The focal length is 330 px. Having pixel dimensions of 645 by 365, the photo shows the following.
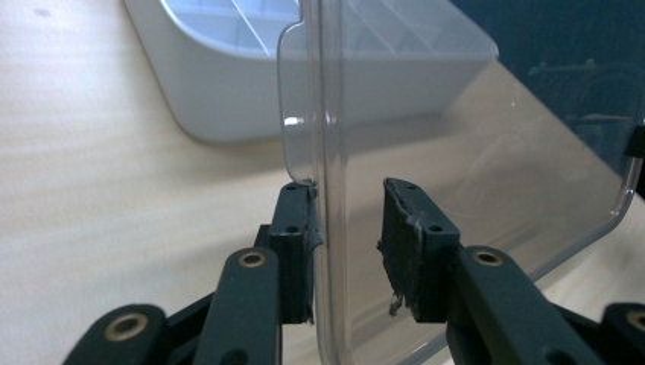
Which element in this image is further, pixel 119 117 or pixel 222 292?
pixel 119 117

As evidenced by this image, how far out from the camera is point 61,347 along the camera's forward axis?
134 millimetres

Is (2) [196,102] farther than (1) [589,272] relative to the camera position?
No

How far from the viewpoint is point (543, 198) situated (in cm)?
24.2

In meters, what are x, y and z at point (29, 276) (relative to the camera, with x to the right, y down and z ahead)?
(-0.128, 0.041, 0.143)

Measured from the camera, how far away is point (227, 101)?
0.191 metres

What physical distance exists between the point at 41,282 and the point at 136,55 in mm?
177

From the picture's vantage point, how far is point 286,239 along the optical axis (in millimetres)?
74

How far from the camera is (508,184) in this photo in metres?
0.230

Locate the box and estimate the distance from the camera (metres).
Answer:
[221,84], 0.180 metres

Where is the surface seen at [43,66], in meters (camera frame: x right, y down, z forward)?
(-0.179, -0.075, 0.211)

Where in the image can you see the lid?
[473, 152]

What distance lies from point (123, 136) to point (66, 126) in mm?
30

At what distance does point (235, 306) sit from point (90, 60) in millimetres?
251

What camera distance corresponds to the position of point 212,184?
20.9 centimetres

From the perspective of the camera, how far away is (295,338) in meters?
0.173

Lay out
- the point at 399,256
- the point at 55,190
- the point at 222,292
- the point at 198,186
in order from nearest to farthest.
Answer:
1. the point at 222,292
2. the point at 399,256
3. the point at 55,190
4. the point at 198,186

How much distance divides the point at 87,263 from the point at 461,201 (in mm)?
204

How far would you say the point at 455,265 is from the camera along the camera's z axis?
0.071 m
